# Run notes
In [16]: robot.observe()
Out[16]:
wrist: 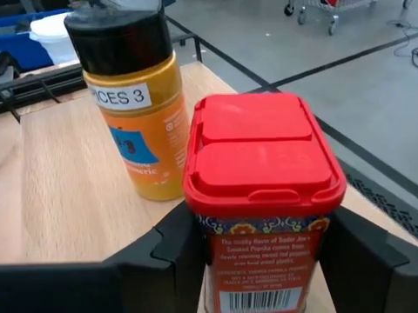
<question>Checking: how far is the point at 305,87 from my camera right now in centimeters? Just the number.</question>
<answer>195.0</answer>
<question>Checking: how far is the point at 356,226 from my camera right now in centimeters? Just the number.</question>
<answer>7.4</answer>
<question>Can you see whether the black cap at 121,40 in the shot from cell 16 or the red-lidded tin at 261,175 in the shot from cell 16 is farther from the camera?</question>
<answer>black cap</answer>
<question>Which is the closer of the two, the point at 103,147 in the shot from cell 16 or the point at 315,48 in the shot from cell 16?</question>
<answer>point at 103,147 in the shot from cell 16</answer>
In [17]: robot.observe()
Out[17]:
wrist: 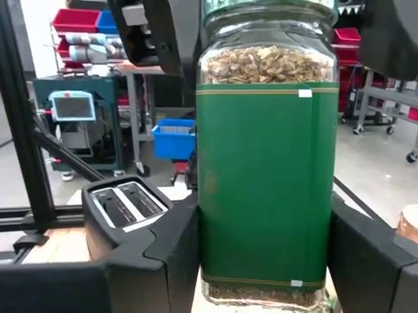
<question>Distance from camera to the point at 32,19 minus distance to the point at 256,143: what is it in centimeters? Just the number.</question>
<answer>369.8</answer>
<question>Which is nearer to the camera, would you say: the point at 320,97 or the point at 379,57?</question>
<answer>point at 320,97</answer>
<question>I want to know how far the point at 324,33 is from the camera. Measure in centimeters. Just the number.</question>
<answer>8.2</answer>
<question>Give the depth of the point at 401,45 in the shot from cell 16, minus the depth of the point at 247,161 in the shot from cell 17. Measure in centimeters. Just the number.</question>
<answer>216.3</answer>
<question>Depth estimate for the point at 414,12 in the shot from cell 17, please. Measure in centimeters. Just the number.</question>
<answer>8.3</answer>
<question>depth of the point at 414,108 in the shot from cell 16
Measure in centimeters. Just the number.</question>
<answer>162.5</answer>
